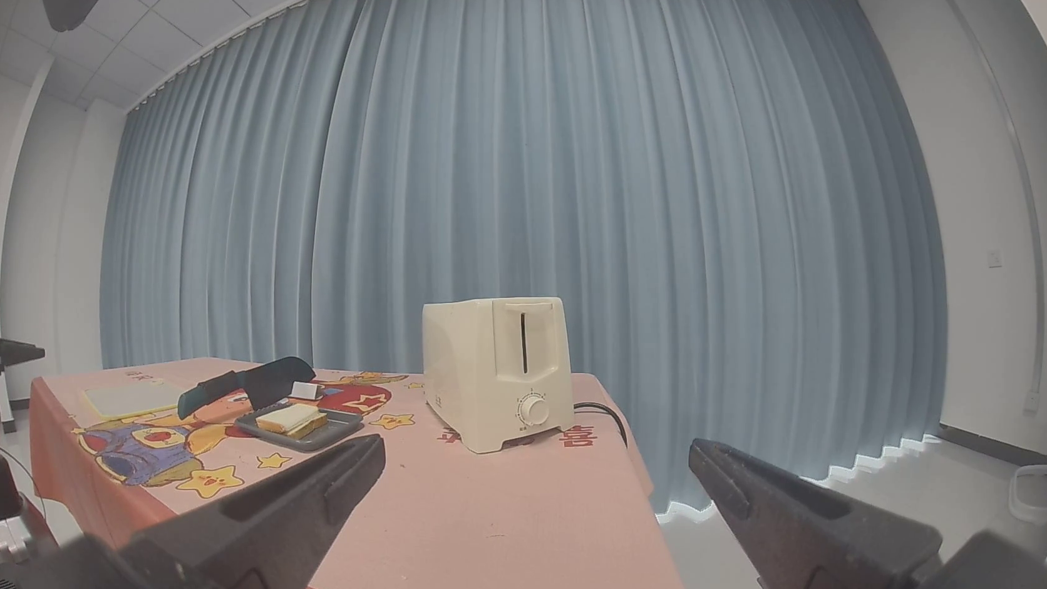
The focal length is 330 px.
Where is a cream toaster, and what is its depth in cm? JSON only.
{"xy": [496, 358], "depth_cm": 32.6}
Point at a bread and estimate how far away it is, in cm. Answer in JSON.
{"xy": [291, 421], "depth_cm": 30.8}
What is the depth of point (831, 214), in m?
1.087
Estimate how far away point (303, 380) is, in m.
0.494
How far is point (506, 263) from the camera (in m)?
1.203
